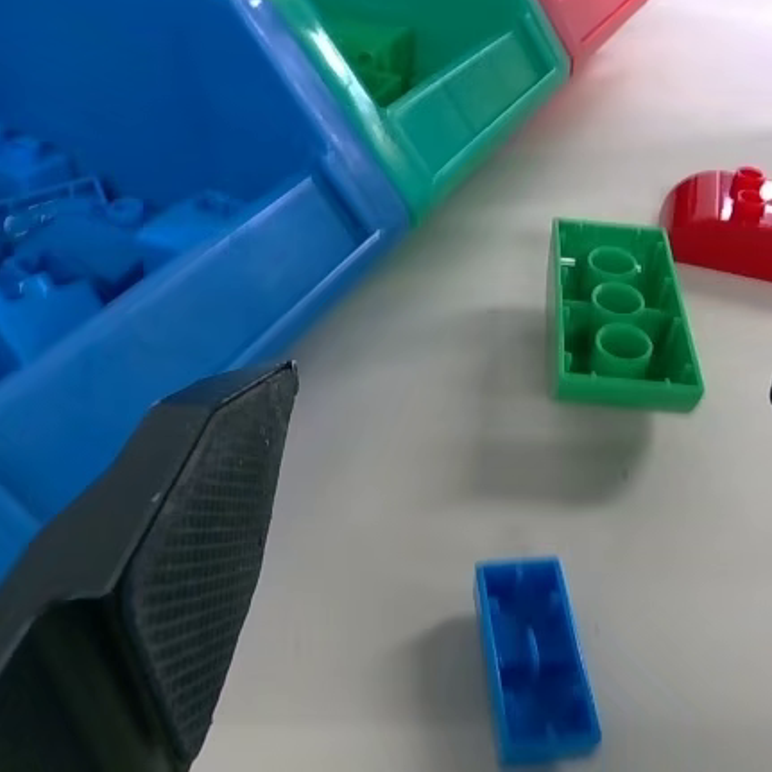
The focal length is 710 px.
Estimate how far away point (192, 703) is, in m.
0.067
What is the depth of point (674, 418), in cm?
18.6
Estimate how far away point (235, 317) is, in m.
0.138
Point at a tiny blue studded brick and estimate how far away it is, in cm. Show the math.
Position in the image: (534, 658)
Edges: (486, 667), (581, 652)
Size in pixels = √((581 - 486)² + (667 - 652)²) = 96 px
Real size ≈ 1.7 cm
Depth = focal length × real size / size in pixels = 710 × 1.7 / 96 = 12.6 cm
